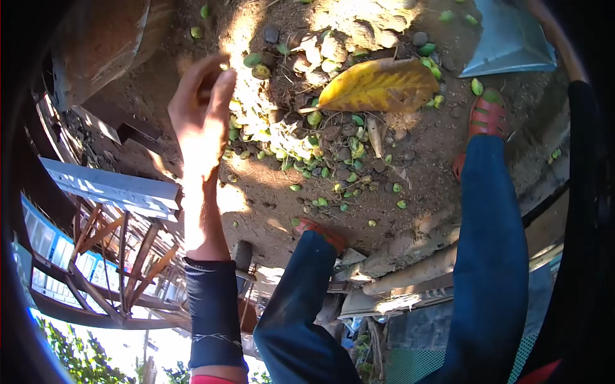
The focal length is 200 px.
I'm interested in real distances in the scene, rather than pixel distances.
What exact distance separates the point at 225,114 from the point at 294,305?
45.8 centimetres

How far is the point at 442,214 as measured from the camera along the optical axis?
1.561 ft

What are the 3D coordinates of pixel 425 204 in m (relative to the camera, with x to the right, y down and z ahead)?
(0.350, 0.033, 0.521)

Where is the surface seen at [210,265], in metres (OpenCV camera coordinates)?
(-0.134, 0.098, 0.229)

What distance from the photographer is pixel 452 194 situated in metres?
0.436

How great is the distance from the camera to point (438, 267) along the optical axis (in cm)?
52.8

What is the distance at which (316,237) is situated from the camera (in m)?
0.697

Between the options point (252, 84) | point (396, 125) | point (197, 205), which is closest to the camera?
point (197, 205)

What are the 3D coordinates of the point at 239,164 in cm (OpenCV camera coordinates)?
(-22.4, -9.2, 60.0)

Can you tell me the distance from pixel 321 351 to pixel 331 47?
598 mm

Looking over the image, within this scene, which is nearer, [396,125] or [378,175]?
[396,125]

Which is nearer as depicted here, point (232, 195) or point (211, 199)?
point (211, 199)

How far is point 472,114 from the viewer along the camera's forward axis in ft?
0.879

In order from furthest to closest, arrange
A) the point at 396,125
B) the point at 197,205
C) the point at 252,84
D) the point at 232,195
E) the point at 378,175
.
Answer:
the point at 232,195 > the point at 378,175 > the point at 396,125 > the point at 252,84 > the point at 197,205

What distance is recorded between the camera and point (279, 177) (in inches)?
23.75

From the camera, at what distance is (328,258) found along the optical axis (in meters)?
0.684

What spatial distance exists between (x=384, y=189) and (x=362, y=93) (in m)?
0.332

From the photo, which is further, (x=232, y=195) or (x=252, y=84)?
(x=232, y=195)

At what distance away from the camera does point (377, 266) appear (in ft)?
2.595

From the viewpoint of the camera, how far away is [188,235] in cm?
22.5

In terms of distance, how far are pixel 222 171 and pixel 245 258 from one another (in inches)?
22.20

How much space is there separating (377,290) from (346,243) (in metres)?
0.335

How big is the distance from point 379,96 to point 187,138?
0.867 ft
